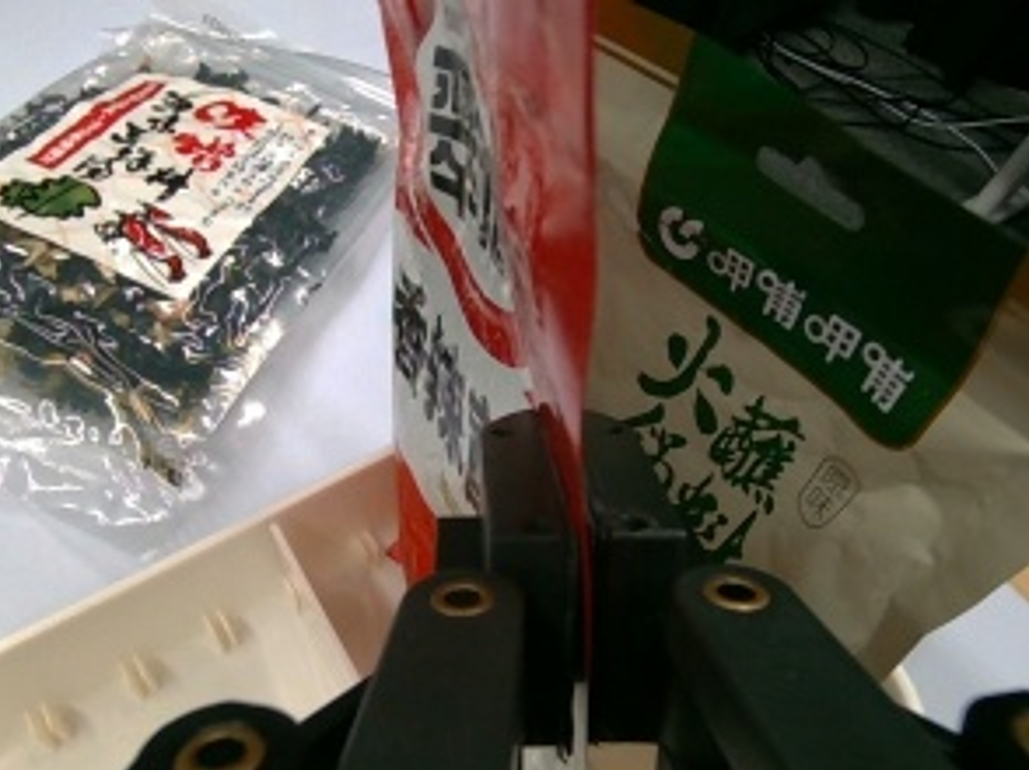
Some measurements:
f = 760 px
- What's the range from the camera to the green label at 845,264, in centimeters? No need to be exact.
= 13
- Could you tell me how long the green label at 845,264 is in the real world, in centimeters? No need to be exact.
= 7
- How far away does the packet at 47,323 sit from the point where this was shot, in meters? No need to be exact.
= 0.27
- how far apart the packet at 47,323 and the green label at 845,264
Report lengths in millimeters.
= 255
